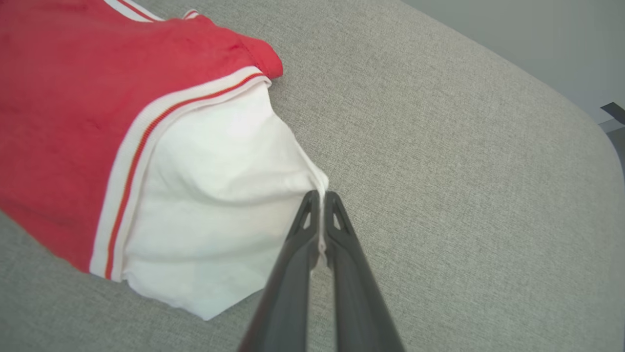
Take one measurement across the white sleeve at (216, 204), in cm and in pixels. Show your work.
Actual size ≈ 12.7 cm
Edges: (156, 299), (275, 113)
Size in pixels = sqrt((275 - 156)^2 + (299 - 113)^2) = 221 px
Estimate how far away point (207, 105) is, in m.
0.132
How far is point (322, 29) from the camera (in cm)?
21.1
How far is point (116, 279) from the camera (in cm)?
13.0
